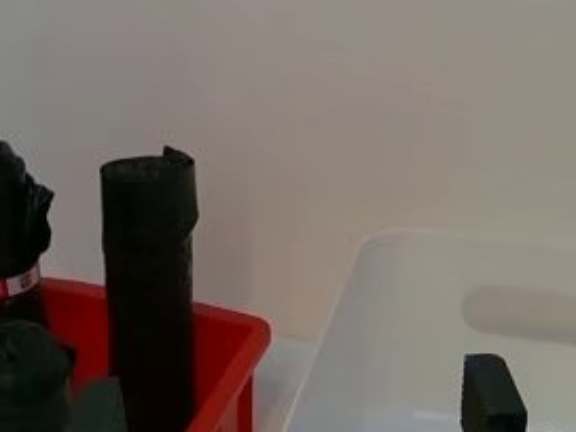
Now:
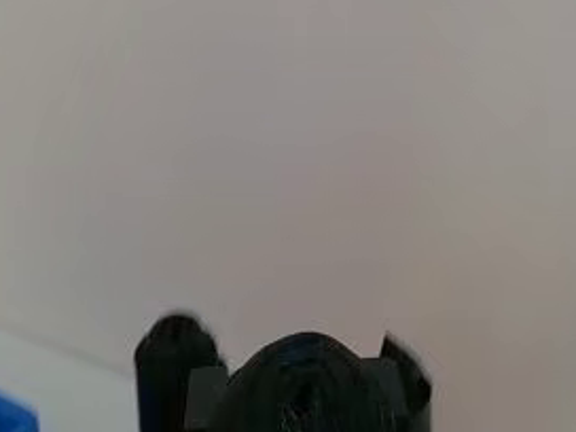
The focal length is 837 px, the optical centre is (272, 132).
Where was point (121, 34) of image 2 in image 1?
out of view
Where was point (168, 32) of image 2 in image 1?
out of view
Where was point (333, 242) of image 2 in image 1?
[132, 110]
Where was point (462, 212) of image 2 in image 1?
[230, 65]
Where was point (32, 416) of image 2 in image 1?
out of view
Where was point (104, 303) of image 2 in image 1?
out of view
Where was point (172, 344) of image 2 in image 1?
out of view
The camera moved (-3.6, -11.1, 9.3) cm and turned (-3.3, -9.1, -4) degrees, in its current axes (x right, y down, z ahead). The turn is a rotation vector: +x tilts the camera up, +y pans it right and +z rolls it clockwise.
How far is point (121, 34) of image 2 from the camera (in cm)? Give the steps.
In image 1: out of view, so can't triangulate
Depth ≈ 48.3 cm
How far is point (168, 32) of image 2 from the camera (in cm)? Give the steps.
In image 1: out of view, so can't triangulate
Depth ≈ 46.7 cm
